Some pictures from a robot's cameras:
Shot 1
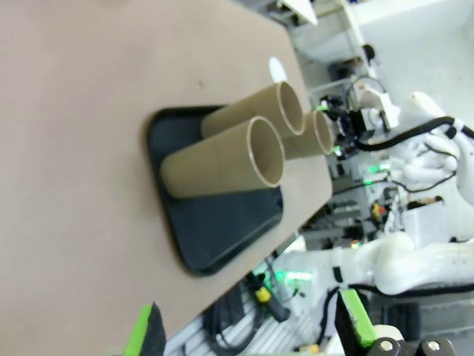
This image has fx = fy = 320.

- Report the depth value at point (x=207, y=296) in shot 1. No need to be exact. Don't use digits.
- Nineteen inches.
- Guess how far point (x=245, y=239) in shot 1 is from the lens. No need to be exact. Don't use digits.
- Twenty-three inches.
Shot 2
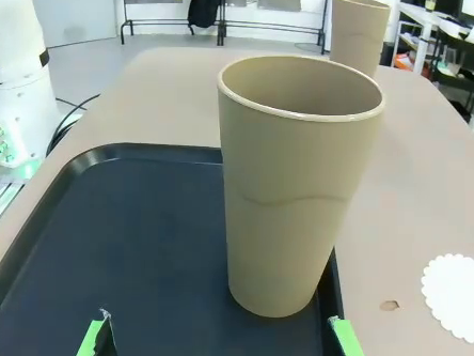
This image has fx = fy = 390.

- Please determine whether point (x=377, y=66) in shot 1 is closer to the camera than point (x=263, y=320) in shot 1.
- No.
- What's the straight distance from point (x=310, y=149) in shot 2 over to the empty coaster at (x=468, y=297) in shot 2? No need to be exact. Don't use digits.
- Nine inches.
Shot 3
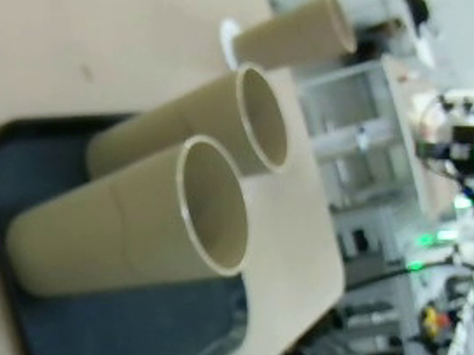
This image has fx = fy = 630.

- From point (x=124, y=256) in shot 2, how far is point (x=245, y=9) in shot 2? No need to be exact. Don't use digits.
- One hundred forty-nine inches.
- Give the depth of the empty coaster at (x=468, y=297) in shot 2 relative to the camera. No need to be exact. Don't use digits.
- Eleven inches.
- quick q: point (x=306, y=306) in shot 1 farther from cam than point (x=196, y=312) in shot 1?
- Yes.
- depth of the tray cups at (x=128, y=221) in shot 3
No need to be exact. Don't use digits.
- Fourteen inches.
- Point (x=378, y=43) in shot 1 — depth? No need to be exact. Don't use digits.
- One hundred fifty-one inches.
